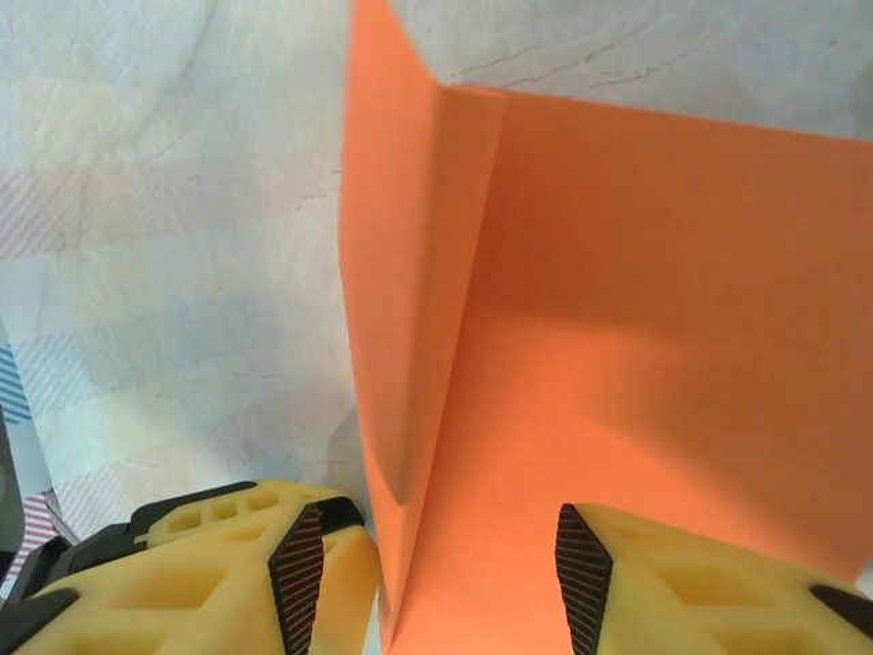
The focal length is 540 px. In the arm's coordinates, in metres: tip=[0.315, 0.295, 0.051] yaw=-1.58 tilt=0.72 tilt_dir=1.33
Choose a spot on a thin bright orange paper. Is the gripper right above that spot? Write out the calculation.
Thin bright orange paper: at (610, 303)
Going straight down, the gripper lands at: (548, 445)
Error right in the image ≈ 0.012 m
Error up in the image ≈ 0.035 m
Image right, in the arm's axes = (cos(yaw), sin(yaw)) = (cos(-1.58), sin(-1.58)) = (-0.009, -1.000)
Image up, in the arm's axes = (-sin(yaw), cos(yaw)) = (1.000, -0.009)
Move = error right · image right + error up · image up = 0.012 · (-0.009, -1.000) + 0.035 · (1.000, -0.009) = (0.035, -0.012) m
Target = tip + move = (0.315, 0.295) + (0.035, -0.012) = (0.350, 0.283) m
Length of the move = √(0.035² + (-0.012)²) = 0.037 m
Lined up (within 0.02 m)? 0.037 ≥ 0.02, so no
